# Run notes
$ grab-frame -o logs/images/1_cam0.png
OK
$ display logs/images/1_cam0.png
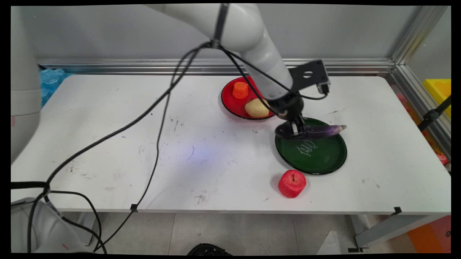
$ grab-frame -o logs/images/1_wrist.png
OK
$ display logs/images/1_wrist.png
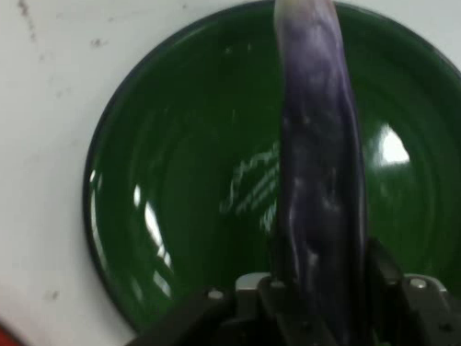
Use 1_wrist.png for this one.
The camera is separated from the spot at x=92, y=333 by 13 inches.
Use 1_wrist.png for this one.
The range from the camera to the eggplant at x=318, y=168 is 7 inches.
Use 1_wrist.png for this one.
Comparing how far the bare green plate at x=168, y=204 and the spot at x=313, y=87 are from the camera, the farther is the bare green plate at x=168, y=204.
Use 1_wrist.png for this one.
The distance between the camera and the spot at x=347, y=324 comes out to 6 inches.
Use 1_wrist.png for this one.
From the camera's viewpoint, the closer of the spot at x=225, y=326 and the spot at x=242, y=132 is the spot at x=225, y=326.
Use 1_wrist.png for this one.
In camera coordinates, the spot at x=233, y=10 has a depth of 13 inches.
